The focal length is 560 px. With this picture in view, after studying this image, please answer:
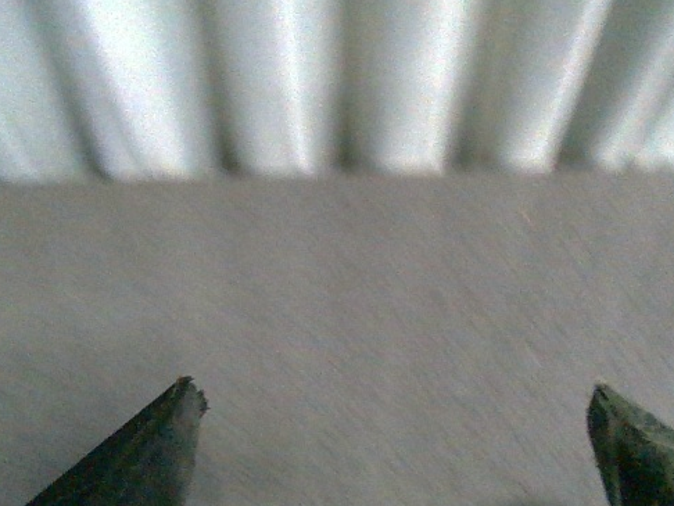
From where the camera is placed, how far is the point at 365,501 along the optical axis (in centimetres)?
34.5

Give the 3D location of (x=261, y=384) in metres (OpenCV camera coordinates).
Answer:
(-0.057, 0.100, 0.417)

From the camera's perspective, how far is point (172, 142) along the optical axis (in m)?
0.551

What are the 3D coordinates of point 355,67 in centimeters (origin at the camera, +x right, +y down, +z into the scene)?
(1.8, -17.4, 52.8)

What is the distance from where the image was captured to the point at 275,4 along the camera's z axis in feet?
1.550

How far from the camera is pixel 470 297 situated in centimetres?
49.4

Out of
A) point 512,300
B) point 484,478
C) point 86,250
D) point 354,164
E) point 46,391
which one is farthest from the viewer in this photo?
point 354,164

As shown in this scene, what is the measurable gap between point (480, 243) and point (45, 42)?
1.459 feet

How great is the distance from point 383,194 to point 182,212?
0.720 ft

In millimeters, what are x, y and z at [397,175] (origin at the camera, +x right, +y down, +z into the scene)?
(66, -84, 609)

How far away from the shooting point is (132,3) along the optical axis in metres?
0.460

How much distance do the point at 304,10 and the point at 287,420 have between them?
334 mm

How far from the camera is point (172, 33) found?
490mm

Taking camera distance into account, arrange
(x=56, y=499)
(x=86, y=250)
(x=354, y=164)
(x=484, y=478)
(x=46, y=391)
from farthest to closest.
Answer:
(x=354, y=164) > (x=86, y=250) > (x=46, y=391) > (x=484, y=478) > (x=56, y=499)

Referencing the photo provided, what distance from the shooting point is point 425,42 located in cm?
50.3

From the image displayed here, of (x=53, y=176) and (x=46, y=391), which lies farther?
(x=53, y=176)

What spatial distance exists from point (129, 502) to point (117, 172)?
22.43 inches

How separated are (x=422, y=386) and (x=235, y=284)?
7.68 inches

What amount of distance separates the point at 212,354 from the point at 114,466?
37.7 cm

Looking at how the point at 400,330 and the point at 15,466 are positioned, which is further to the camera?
the point at 400,330

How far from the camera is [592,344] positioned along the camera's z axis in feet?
1.489

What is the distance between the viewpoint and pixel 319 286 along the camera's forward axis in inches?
19.86

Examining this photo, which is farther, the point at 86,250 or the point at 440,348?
the point at 86,250
